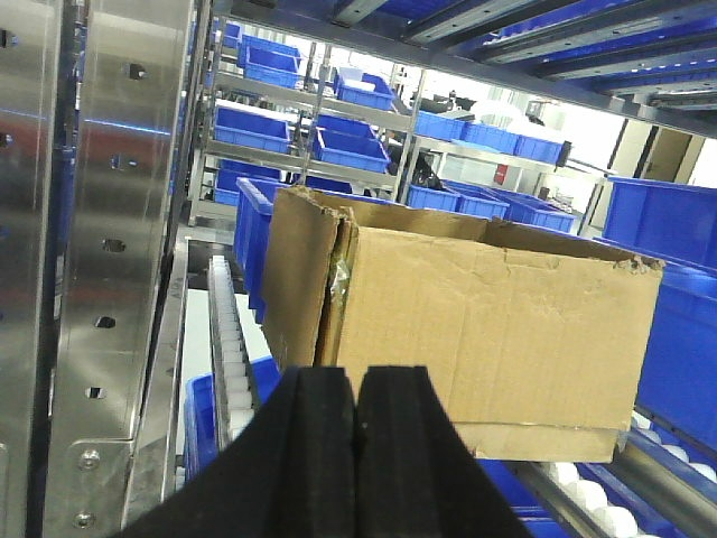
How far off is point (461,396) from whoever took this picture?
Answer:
About 483 millimeters.
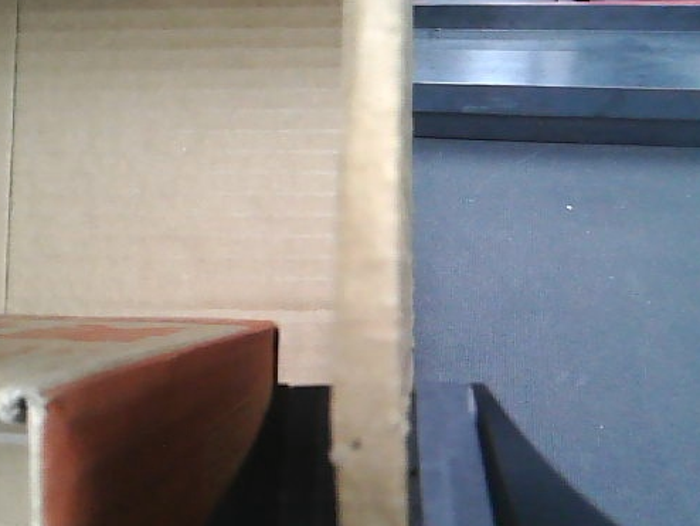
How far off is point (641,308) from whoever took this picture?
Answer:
About 598 millimeters.
